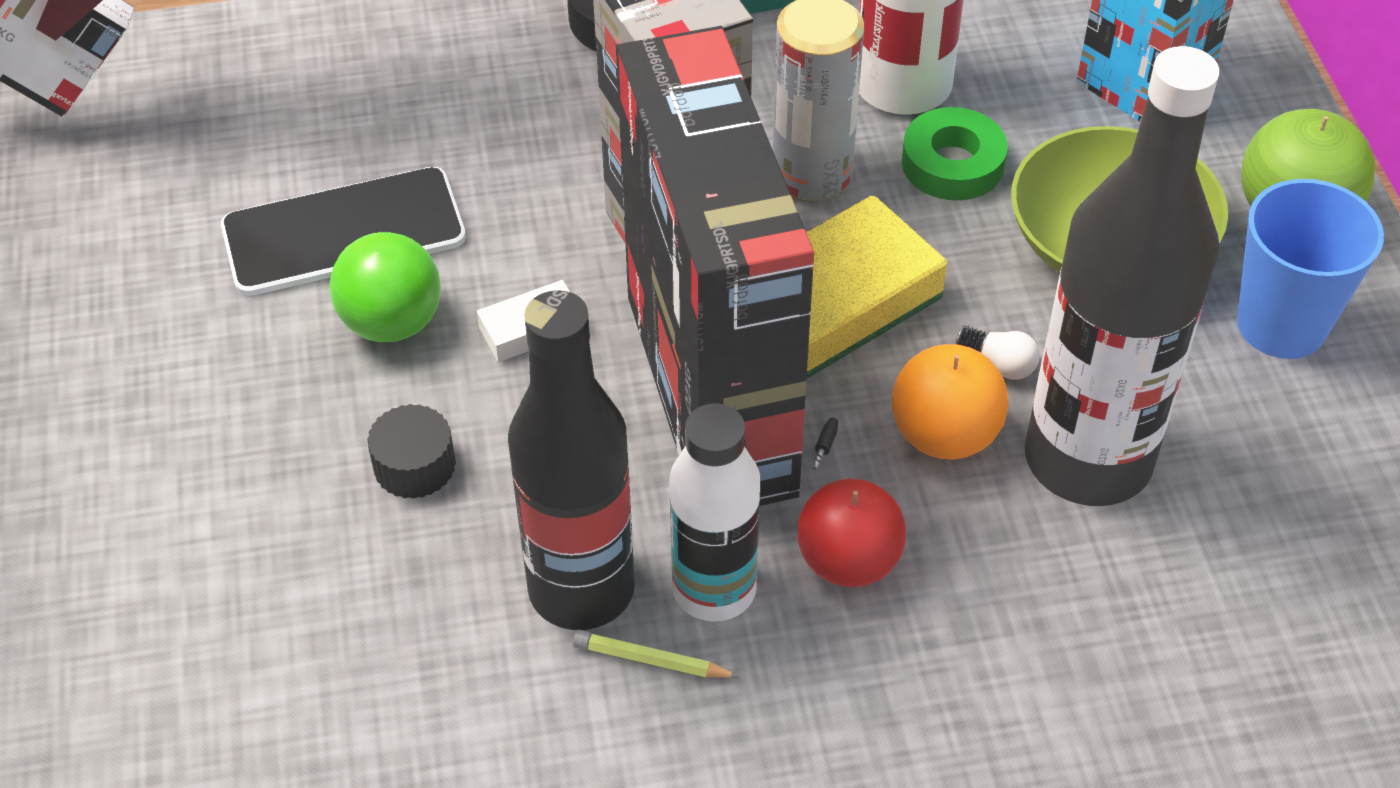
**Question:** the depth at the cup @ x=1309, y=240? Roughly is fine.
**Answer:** about 1202 millimeters

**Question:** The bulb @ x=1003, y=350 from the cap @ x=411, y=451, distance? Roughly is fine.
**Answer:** about 354 millimeters

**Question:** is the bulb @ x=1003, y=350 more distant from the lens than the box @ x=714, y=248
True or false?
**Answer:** true

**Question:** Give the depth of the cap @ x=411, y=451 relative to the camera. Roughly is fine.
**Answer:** about 1129 millimeters

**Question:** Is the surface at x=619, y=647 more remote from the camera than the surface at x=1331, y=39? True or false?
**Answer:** false

